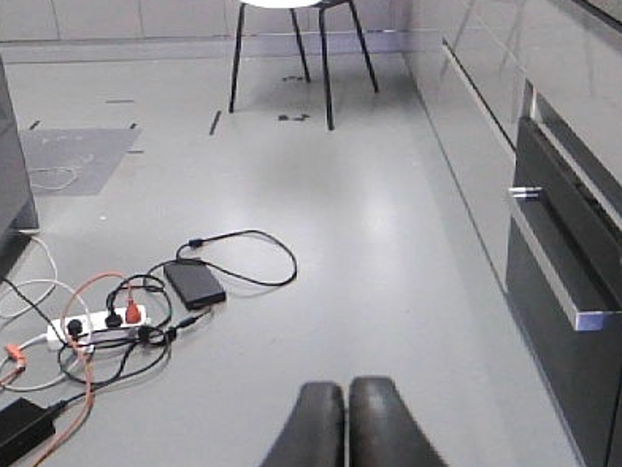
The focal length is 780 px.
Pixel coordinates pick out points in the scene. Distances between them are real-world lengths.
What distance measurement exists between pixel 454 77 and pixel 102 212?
3.625ft

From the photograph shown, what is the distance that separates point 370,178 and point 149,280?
33.45 inches

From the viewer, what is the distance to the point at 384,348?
1.708 meters

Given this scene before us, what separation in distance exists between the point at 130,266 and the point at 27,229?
1.177 feet

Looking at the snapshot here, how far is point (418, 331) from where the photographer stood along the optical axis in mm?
1759

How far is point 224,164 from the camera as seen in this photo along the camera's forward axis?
2.668 metres

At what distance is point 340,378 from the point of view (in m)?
1.617

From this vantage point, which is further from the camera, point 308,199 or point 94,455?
point 308,199

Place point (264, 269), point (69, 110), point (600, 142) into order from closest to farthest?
point (600, 142) < point (264, 269) < point (69, 110)

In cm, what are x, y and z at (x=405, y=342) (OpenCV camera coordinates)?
(20.8, 24.1, 172.3)

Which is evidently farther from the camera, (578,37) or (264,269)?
(264,269)

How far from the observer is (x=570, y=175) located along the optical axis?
1.203 m

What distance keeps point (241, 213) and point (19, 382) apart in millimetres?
861

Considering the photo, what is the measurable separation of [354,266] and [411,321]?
0.289 m

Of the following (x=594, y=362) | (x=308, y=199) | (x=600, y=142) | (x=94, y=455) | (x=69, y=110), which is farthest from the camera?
(x=69, y=110)

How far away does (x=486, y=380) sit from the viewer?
5.236 ft

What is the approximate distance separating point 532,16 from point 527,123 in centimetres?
19.3

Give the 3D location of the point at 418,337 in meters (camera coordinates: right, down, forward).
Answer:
(0.238, 0.232, 1.734)

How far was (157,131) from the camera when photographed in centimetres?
295.9

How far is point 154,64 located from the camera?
376.5cm

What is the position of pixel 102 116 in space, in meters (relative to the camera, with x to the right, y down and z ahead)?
(-0.819, -0.458, 3.128)

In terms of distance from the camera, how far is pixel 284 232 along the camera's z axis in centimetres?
220.8
